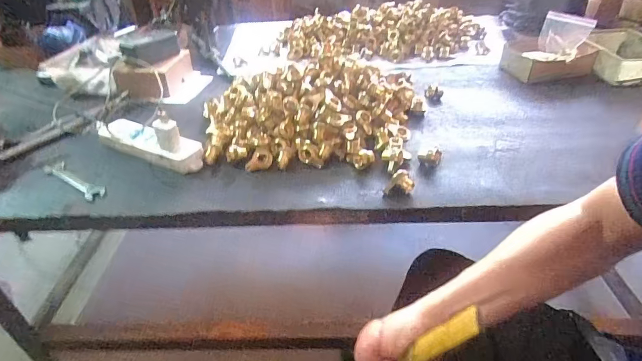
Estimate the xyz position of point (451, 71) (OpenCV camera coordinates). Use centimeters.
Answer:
(32.8, -27.4, 97.2)

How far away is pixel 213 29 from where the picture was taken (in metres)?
1.247

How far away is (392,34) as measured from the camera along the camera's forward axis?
1073 mm

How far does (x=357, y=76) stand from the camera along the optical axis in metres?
0.717

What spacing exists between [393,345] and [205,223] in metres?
0.322

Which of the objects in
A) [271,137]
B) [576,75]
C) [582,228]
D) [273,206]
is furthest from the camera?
[576,75]

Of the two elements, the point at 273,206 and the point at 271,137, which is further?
the point at 271,137

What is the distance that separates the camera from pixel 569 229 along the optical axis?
15.03 inches

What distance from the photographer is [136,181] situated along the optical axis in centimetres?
61.3

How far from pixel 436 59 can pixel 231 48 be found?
55.0 centimetres

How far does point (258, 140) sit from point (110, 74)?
43.2cm

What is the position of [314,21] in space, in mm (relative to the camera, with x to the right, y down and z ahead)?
(-19, -470, 1150)

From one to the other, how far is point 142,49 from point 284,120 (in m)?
0.434

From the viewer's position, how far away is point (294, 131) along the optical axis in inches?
25.79

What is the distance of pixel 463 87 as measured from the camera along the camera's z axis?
859 mm

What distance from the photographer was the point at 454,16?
1.158 metres

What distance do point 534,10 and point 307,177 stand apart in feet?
3.461

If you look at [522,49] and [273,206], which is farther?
[522,49]

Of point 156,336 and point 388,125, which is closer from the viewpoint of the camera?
point 388,125

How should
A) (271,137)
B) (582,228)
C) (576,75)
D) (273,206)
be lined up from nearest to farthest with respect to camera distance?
(582,228), (273,206), (271,137), (576,75)

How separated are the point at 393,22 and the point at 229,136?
0.673m

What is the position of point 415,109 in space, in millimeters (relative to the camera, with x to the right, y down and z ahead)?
(182, -136, 749)

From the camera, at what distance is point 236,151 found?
632mm
